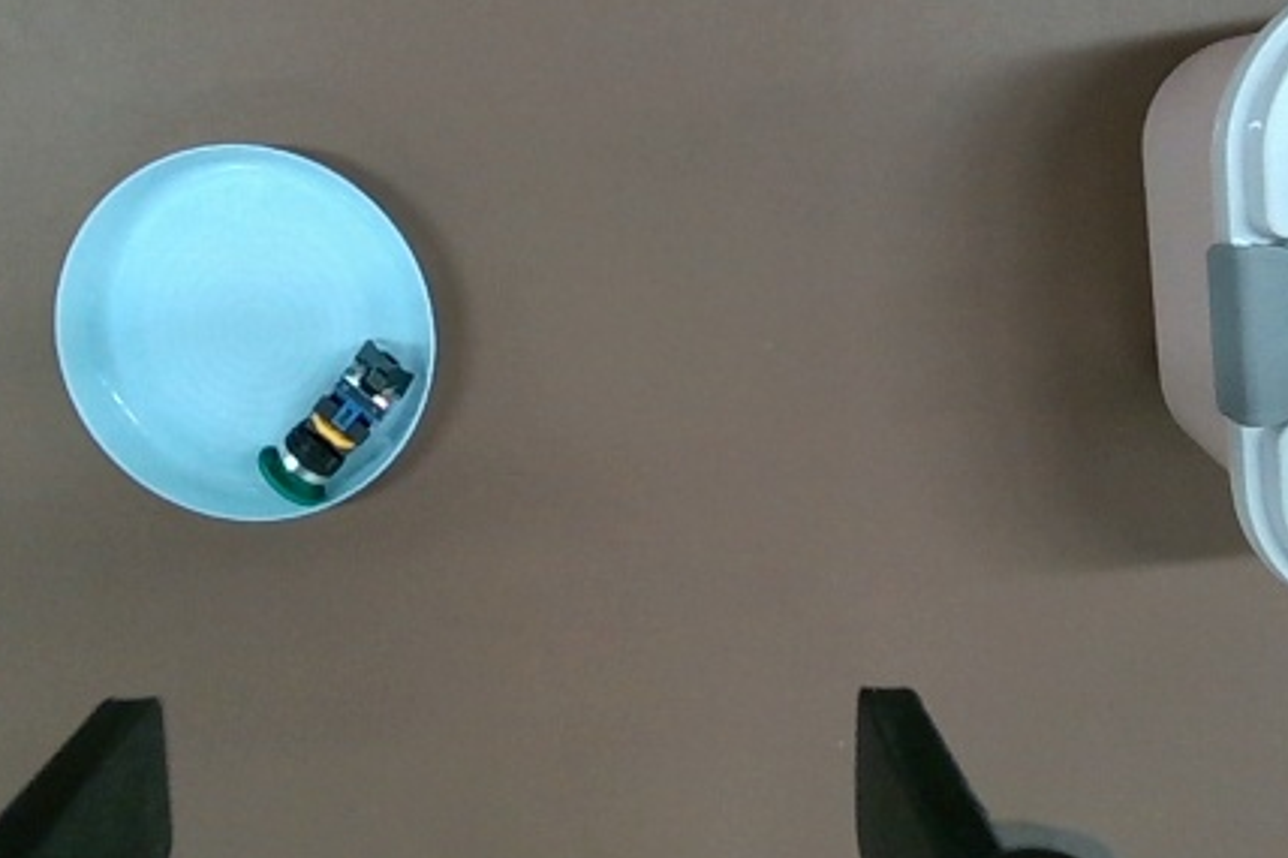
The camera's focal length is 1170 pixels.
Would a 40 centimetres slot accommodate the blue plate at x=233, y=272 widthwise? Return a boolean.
true
